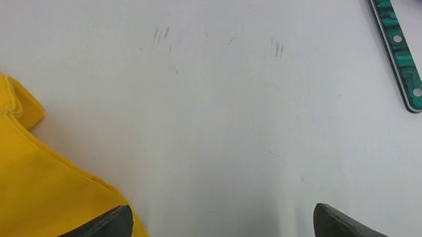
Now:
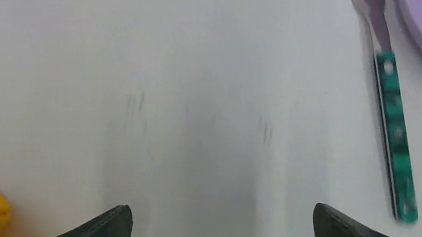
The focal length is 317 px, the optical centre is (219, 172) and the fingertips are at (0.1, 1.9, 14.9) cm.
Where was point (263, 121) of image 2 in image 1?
[274, 40]
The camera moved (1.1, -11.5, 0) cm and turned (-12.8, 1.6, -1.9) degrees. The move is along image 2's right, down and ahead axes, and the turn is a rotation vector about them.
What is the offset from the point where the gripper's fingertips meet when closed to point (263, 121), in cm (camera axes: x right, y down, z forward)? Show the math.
Match in image 1: (274, 40)
Lens distortion: small
With the camera's turn undone = (274, 40) rotated by (12.8, -1.6, 1.9) degrees = (278, -50)
Parallax in y = -50 - 121 = -171 px
Pixels from centre = -50 - 172 = -222 px
Depth = (focal length × move down - pixels from centre × move ahead) / parallax = (317 × (-11.5) - (-222) × 0) / (-171) = (-3645.5 - 0) / (-171) = -3645.5 / (-171) = 21.3 cm
Right of the camera = (x - centre x) × depth / focal length = (263 - 219) × 21.3 / 317 = 3.0 cm
Down from the camera = (y - centre y) × depth / focal length = (121 - 172) × 21.3 / 317 = -3.4 cm
Offset = (right, down, depth) - fingertips = (3.0, -3.4, 21.3) - (0.1, 1.9, 14.9) = (2.9, -5.3, 6.4) cm
Would closing now pinch that exact spot? no
